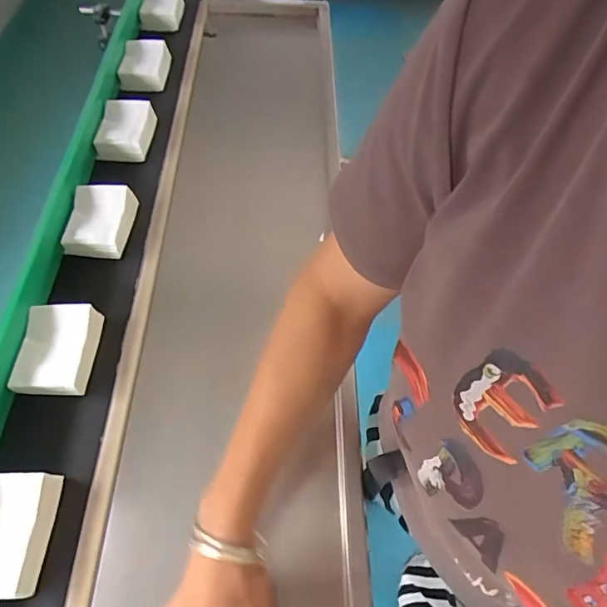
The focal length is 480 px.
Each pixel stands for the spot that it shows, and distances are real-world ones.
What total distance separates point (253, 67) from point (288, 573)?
3.109 ft

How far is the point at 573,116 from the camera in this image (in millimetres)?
171

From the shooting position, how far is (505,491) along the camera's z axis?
21.7cm

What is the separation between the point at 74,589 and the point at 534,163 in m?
0.492

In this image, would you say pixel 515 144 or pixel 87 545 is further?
pixel 87 545

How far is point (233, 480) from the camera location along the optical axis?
364 millimetres

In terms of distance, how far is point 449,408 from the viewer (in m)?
0.229

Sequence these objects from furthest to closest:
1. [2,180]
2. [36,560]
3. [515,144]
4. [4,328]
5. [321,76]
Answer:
[2,180] → [321,76] → [4,328] → [36,560] → [515,144]

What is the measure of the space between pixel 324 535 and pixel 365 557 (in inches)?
14.59

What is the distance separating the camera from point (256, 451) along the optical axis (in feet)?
1.225

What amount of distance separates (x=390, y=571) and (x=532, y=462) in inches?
42.66

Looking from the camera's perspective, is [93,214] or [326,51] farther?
[326,51]

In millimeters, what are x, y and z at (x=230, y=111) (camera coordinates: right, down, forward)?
(-156, -413, 1038)

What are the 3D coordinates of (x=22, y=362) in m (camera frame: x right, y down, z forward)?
(-0.299, 0.062, 0.514)

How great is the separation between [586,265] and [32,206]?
1623 mm

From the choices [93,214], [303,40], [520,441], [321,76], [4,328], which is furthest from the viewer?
[321,76]

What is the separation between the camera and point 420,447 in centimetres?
24.8

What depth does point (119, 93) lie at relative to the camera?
2.665 ft

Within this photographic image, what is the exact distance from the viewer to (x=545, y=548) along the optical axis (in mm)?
208

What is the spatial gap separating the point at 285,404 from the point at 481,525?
0.608 feet

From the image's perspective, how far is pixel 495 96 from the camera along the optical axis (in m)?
0.188

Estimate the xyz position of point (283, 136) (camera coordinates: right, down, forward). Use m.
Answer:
(-0.050, -0.429, 1.244)
